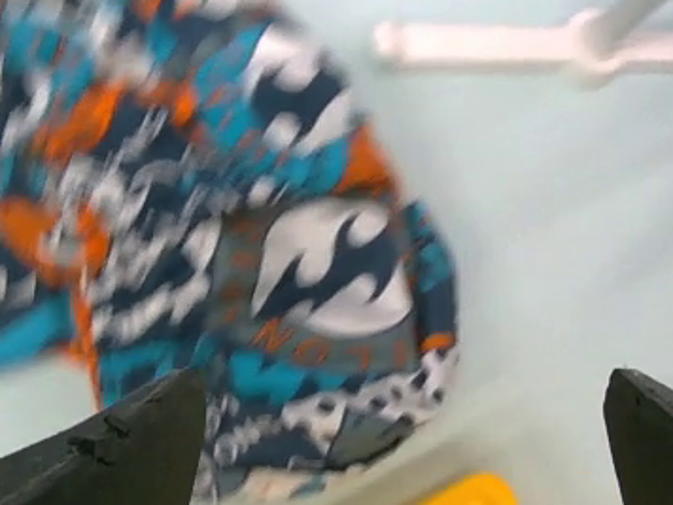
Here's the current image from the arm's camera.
Prompt: Depth check: is the surface at (70, 358) in front of the surface at (528, 91) from the camera's point of view? True or false?
Response: True

Prompt: Which is closest to the camera between the surface at (129, 244) and the surface at (492, 173)?
Response: surface at (129, 244)

Prompt: From where this photo was taken, how far away is the surface at (382, 118)? In millimetres, please. No need to be exact. Number only.
Response: 551

Prompt: Depth reading at the surface at (44, 171)? In millimetres, please. No need to be exact. Number only.
Response: 418

Prompt: Checking: how far is the surface at (394, 301) from my camera right now? In millimetres, please. No need to be exact. Number only.
Response: 432

Prompt: dist the surface at (44, 171) to the surface at (492, 173)? In millimetres, please. No need to be exact. Number only.
Response: 308

